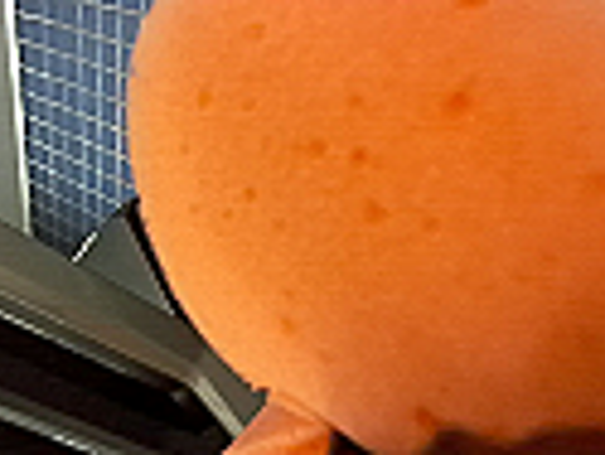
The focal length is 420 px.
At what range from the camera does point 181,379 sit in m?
0.259

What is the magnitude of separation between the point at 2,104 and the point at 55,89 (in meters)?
0.155

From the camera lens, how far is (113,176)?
0.842 meters

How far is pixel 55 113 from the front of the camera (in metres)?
0.875

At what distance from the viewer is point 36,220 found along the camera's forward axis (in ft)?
3.378

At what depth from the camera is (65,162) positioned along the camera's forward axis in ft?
2.975

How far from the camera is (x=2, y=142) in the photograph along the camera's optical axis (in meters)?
0.938

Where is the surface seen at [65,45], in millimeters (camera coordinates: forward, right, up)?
(803, -441, 339)

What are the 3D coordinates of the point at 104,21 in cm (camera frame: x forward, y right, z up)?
(73.6, -33.9, 35.3)

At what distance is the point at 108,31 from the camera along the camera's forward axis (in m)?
0.736

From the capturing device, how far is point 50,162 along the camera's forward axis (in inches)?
36.63

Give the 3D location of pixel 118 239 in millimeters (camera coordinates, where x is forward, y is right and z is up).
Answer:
(449, -192, -13)

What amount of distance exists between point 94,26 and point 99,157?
23.6cm

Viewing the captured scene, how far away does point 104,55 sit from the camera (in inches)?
29.93

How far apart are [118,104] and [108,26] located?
127 mm
